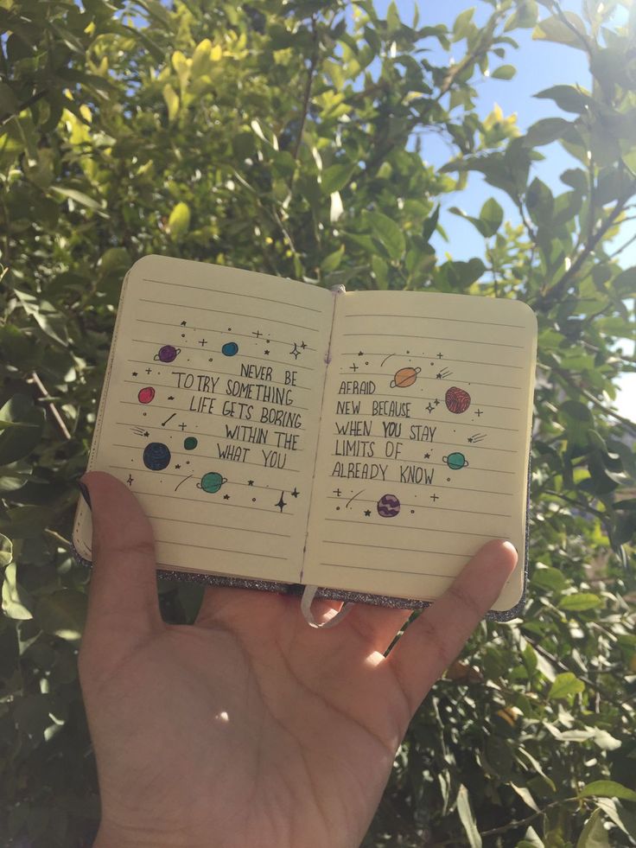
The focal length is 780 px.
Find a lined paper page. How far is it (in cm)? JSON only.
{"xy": [214, 414], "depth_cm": 31.0}
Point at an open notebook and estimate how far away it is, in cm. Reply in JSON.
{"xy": [319, 429], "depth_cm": 31.5}
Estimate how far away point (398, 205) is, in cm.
46.6
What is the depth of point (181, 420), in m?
0.309
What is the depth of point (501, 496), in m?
0.304
